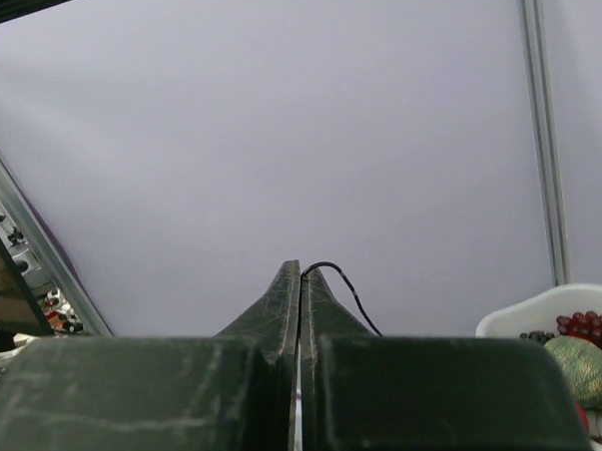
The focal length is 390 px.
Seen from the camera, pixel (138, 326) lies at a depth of 80.4 cm.
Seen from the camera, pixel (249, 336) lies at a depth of 8.0 cm.
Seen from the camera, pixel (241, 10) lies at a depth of 69.2 cm.
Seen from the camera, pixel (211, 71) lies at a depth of 70.8 cm.
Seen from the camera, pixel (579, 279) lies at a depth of 94.9 cm.
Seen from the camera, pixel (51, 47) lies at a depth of 65.4 cm.
